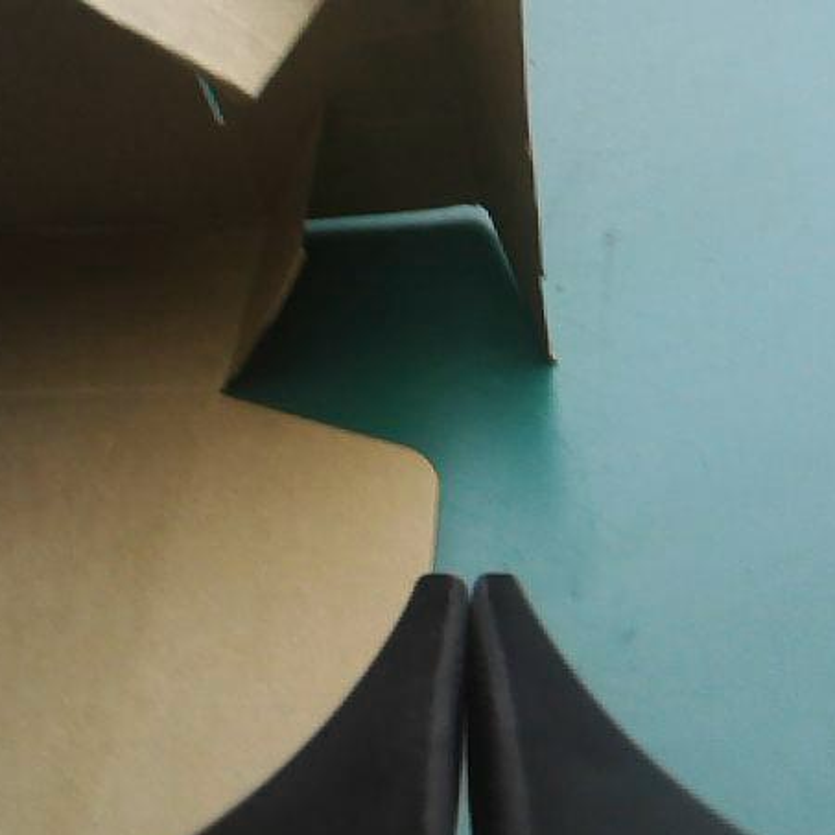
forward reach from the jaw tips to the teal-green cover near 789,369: 23.5 cm
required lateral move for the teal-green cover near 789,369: right
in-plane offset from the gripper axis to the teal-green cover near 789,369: right by 12.8 cm and down by 4.2 cm
